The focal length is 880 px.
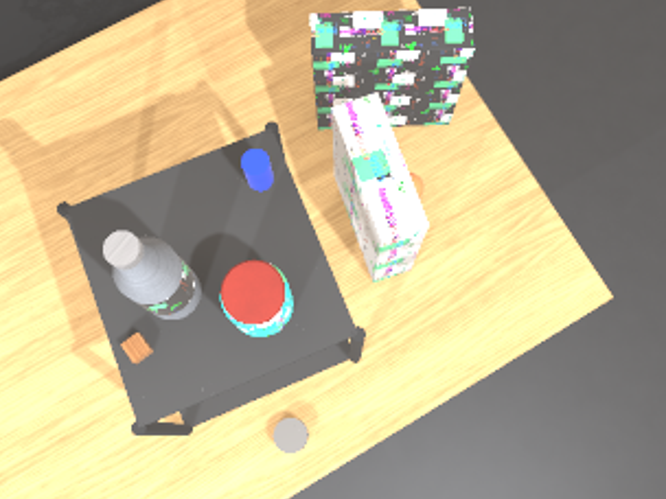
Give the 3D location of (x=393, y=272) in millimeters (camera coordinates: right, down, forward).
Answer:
(83, 31, 1224)

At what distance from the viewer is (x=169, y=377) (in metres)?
0.945

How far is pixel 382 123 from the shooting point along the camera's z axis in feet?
3.302

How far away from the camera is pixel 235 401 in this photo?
48.00 inches

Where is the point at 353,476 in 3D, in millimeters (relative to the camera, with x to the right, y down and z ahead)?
(47, 498, 2011)

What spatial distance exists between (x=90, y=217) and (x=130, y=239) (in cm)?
26.3

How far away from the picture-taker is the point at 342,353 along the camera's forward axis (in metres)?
1.230

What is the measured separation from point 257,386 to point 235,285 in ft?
1.274

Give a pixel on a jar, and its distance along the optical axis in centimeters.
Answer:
(257, 298), 86.2 centimeters

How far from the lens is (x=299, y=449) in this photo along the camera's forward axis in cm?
118.2

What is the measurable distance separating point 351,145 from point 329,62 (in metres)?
0.127

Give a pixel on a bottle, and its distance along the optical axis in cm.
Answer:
[152, 274], 79.2 cm

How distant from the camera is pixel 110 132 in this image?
4.284ft

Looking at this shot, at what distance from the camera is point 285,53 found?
132.8 cm

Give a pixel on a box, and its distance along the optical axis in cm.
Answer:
[377, 187], 99.1 cm

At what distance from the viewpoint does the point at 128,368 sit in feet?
3.107
